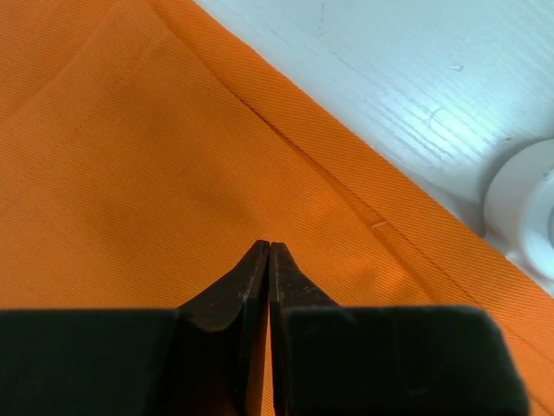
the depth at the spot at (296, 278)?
0.10m or so.
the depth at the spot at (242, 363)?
0.06m or so.
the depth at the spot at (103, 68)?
0.16m or so.
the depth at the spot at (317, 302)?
0.08m or so.
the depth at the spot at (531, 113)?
0.15m or so.
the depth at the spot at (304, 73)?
0.16m or so.
